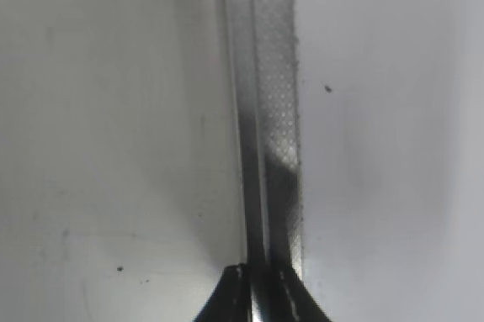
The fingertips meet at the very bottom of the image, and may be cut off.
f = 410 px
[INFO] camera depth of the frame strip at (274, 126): 10cm
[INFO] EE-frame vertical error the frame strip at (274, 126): 5cm up
